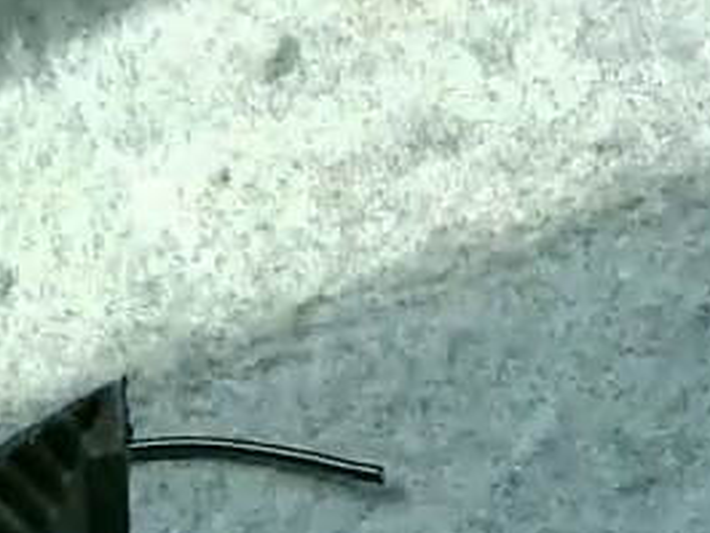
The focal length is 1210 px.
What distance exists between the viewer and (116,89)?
11.23 inches

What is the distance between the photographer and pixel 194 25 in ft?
0.931

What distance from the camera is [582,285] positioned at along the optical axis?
25.7 cm

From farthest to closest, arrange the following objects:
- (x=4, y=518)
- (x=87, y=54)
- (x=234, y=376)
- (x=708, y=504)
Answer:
(x=87, y=54), (x=234, y=376), (x=708, y=504), (x=4, y=518)

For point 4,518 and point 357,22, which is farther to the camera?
point 357,22

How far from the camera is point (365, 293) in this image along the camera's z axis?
26.5cm

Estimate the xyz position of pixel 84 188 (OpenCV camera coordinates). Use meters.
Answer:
(-0.064, -0.019, 0.283)

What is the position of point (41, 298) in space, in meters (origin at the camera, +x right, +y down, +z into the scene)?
(-0.074, 0.008, 0.280)

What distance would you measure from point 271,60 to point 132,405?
0.281 ft

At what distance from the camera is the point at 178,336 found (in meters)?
0.272

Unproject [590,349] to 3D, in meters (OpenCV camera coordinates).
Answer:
(0.047, 0.017, 0.254)

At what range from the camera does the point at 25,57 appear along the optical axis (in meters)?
0.292

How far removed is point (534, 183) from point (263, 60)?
0.068 m

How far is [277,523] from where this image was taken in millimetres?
260

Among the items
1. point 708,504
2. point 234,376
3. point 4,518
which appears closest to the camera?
point 4,518

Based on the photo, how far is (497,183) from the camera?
264mm

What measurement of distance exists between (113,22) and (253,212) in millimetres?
61

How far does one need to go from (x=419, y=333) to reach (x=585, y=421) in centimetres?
3.8

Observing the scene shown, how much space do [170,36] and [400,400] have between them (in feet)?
0.334

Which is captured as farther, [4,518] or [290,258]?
[290,258]

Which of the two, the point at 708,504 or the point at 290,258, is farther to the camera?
the point at 290,258

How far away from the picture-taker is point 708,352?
0.250 metres

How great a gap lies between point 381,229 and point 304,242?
1.7 centimetres
